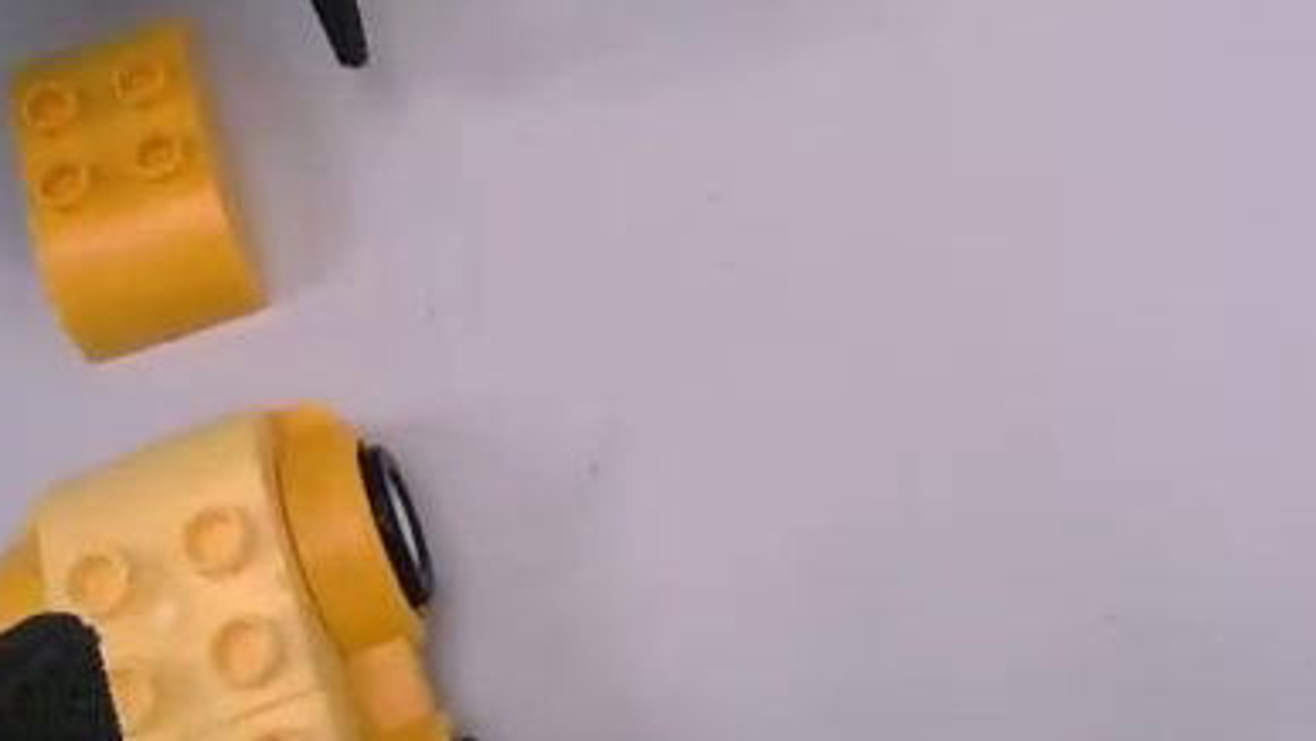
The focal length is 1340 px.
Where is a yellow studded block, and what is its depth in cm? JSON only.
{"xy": [141, 246], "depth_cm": 22.8}
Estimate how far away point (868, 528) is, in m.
0.23
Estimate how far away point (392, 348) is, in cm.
24.1
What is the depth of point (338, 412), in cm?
23.5
